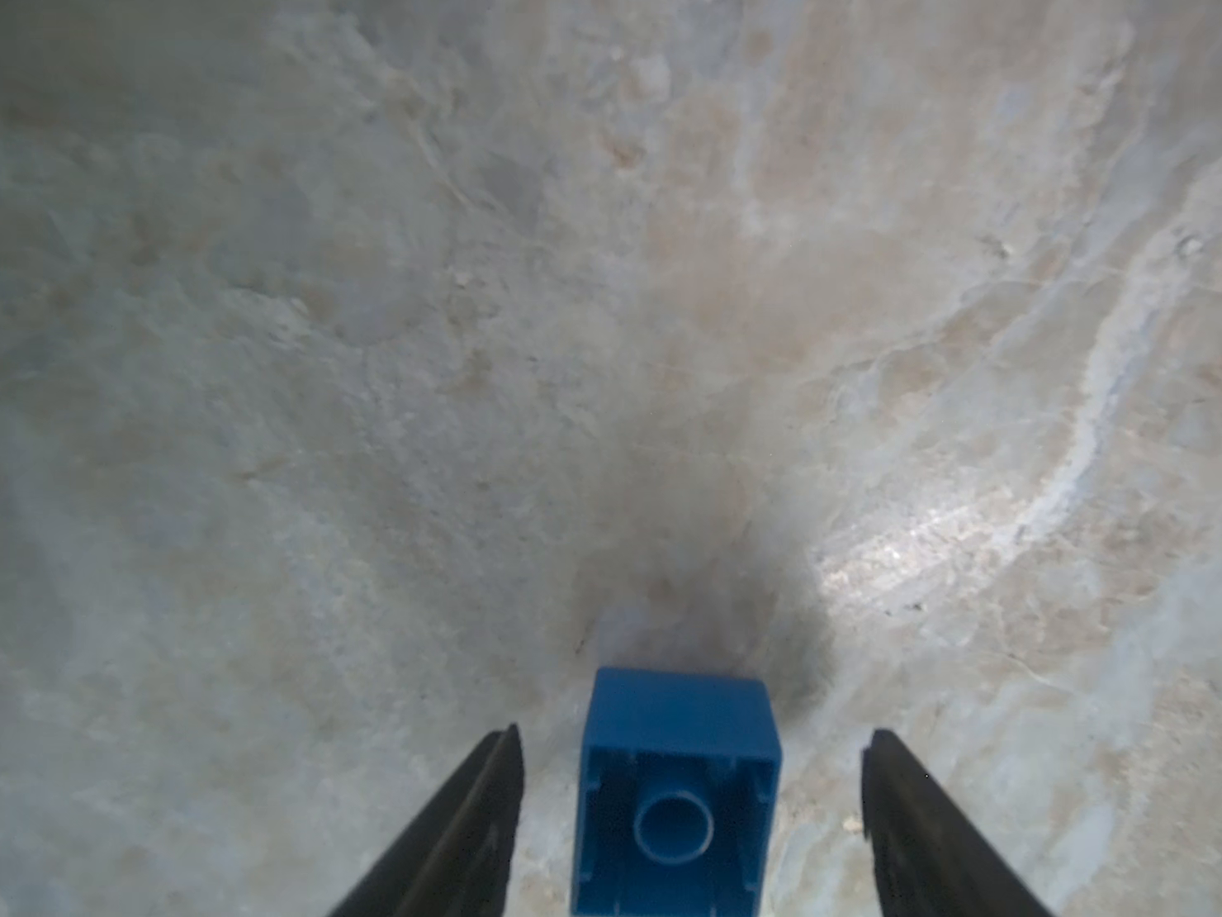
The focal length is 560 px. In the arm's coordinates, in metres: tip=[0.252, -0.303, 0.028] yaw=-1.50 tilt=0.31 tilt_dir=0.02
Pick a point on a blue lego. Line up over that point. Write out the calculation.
Blue lego: pixel (679, 734)
Going straight down, the gripper lands at: (686, 764)
Offset right in the picture ~ -0.001 m
Offset up in the picture ~ 0.007 m
Picture right, in the arm's axes = (cos(yaw), sin(yaw)) = (cos(-1.50), sin(-1.50)) = (0.071, -0.997)
Picture up, in the arm's axes = (-sin(yaw), cos(yaw)) = (0.997, 0.071)
Move = offset right * picture right + offset up * picture up = -0.001 * (0.071, -0.997) + 0.007 * (0.997, 0.071) = (0.007, 0.001) m
New position = tip + move = (0.252, -0.303) + (0.007, 0.001) = (0.259, -0.302) m
Length of the move = sqrt(0.007**2 + 0.001**2) = 0.007 m
Lined up before moving (within 0.02 m)? 0.007 < 0.02, so yes
